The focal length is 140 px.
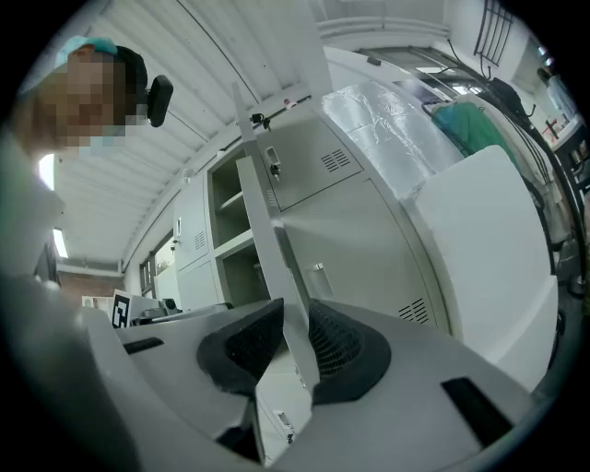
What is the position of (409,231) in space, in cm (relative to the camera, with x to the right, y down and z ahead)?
(26.4, -0.4, 26.8)

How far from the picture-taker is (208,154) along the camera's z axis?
1.274m

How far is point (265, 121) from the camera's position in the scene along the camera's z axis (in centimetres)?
24.1

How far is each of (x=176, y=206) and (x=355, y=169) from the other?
0.898 meters

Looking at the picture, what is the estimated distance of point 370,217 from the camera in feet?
1.007

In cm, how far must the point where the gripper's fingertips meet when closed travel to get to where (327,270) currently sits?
22.8

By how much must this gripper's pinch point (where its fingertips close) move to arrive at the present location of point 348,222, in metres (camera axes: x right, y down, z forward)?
(0.136, -0.080, 0.216)

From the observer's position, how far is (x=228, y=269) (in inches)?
18.95

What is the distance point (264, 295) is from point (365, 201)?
1.802 ft

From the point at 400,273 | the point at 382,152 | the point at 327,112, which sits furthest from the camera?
the point at 327,112

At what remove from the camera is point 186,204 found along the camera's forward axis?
0.604m

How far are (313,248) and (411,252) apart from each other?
0.231 metres

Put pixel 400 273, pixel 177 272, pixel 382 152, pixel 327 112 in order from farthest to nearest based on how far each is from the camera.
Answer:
1. pixel 177 272
2. pixel 327 112
3. pixel 382 152
4. pixel 400 273

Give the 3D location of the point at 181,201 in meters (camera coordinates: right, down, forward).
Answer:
(-0.634, -0.180, 0.637)

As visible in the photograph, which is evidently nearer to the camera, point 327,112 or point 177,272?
point 327,112

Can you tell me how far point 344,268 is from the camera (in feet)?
0.999

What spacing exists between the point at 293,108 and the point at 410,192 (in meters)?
0.559

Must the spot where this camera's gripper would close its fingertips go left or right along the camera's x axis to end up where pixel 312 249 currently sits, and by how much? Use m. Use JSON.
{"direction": "right", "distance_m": 0.048}

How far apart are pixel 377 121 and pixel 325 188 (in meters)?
0.357

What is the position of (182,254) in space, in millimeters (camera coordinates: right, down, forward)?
(-521, 98, 540)

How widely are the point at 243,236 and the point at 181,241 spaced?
16.25 inches

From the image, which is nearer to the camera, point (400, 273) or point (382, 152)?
point (400, 273)

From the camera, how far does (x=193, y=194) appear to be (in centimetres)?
59.7

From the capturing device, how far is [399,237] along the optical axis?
27.4cm

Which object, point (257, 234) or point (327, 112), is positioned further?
point (327, 112)

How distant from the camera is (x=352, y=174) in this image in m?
0.343

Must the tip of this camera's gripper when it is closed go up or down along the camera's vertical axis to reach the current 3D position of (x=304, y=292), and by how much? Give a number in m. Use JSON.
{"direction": "down", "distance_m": 0.092}
